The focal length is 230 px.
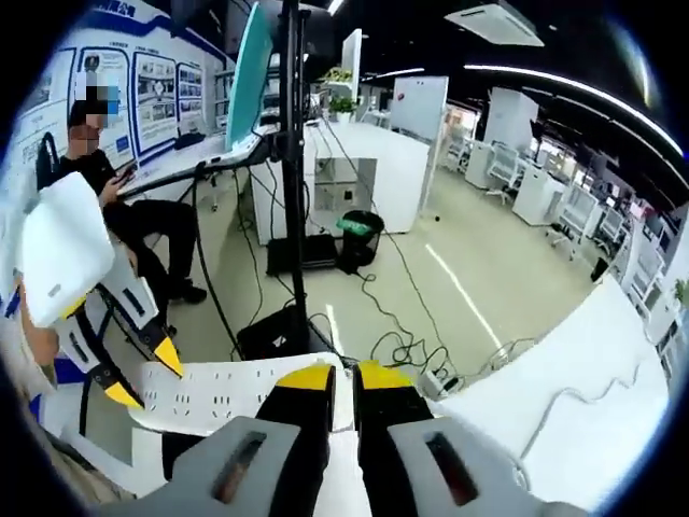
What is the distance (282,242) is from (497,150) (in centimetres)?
329.0

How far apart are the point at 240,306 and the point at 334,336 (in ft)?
1.855

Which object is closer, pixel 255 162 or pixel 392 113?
pixel 255 162

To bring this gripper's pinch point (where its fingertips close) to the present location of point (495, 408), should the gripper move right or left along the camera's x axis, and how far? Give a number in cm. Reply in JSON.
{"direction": "right", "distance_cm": 14.1}

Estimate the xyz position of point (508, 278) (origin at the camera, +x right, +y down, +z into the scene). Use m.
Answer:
(1.321, 0.134, 1.468)

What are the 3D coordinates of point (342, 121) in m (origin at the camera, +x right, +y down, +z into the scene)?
(-0.011, -1.600, 2.229)

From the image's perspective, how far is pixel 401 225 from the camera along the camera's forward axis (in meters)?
1.779

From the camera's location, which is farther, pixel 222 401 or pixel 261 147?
pixel 261 147

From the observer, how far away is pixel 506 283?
1.415m

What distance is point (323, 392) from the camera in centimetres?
7.5

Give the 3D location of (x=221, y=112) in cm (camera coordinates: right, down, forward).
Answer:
(-243.9, -296.9, 329.7)

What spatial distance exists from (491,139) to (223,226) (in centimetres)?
575.9

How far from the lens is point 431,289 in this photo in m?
1.342

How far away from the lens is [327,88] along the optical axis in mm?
2201

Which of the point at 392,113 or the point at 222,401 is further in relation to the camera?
the point at 392,113

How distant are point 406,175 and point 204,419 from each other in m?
1.658

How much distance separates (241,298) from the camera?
4.033ft

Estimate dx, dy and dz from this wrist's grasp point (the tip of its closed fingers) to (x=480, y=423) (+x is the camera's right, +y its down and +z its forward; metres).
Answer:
(0.117, 0.097, 0.015)

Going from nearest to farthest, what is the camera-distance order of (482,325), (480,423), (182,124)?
(480,423) < (482,325) < (182,124)

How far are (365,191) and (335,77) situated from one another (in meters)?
1.781

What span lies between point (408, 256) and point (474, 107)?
5049mm

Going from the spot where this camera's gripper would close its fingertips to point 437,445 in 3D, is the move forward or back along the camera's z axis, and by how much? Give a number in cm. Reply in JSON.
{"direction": "back", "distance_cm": 8.3}

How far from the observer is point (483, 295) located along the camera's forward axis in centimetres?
130.8

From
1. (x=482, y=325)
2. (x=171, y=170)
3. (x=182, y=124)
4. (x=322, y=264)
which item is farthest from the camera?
(x=182, y=124)

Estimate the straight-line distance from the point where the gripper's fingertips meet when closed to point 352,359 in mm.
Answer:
928

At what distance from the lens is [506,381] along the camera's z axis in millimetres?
174

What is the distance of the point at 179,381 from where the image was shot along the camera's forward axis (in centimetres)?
14.9
